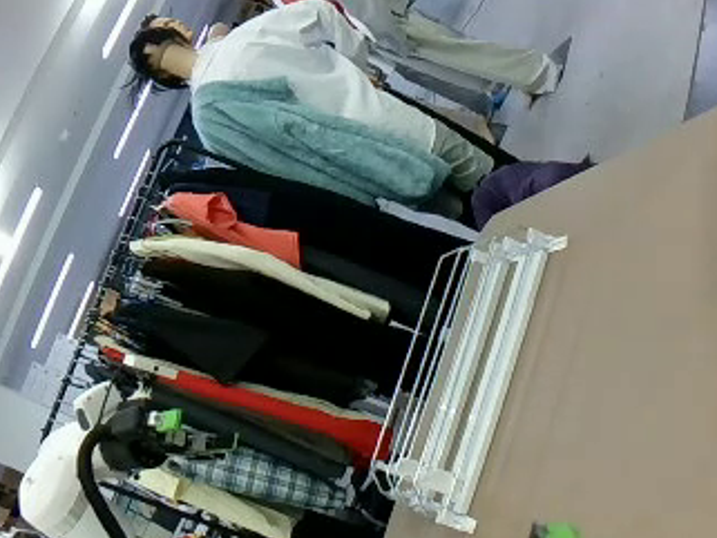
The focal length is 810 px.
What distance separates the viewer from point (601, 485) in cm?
69.4

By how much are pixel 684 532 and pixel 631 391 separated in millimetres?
168

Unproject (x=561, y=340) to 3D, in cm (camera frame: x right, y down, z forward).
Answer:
(22.3, 7.8, 86.6)

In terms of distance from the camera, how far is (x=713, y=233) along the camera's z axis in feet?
2.197

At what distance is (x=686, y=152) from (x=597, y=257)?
0.525 ft

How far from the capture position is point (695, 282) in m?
0.674

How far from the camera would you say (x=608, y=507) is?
668 millimetres

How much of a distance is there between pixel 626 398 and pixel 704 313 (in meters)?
0.114

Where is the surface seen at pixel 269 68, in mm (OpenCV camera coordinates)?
(-188, -426, 1669)

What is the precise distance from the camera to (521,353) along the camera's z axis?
37.47 inches

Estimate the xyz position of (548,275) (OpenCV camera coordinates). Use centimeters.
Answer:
(23.1, 0.8, 96.6)

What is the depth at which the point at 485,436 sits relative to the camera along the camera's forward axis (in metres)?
0.940

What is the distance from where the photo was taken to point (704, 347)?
62.7 centimetres

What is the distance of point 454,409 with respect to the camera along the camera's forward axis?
105.5 cm

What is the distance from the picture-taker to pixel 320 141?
1.688 m
